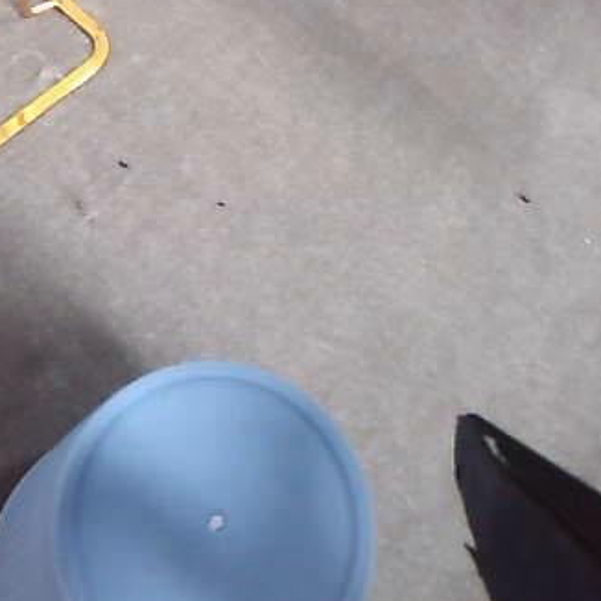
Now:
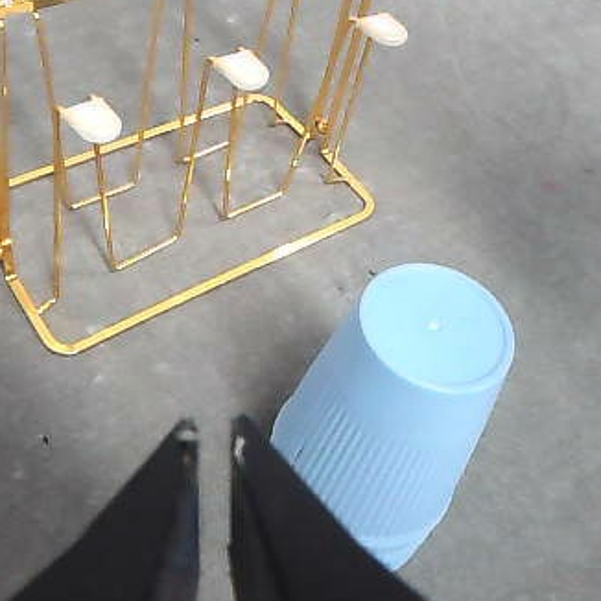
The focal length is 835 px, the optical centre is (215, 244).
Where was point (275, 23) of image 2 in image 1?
out of view
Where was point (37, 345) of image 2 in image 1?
out of view
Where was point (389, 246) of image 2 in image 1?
[143, 109]
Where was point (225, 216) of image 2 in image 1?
out of view
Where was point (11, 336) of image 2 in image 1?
out of view
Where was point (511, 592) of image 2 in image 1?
out of view
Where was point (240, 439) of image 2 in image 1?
on the gripper
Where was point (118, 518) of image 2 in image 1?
on the gripper
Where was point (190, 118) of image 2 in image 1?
out of view
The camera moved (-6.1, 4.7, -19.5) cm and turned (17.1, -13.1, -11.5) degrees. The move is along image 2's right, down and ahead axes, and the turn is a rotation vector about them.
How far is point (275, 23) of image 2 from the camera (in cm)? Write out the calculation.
Match in image 1: out of view, so can't triangulate
Depth by eye ≈ 65.0 cm
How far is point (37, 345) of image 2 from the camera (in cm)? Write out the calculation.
Match in image 1: out of view, so can't triangulate
Depth by eye ≈ 44.4 cm
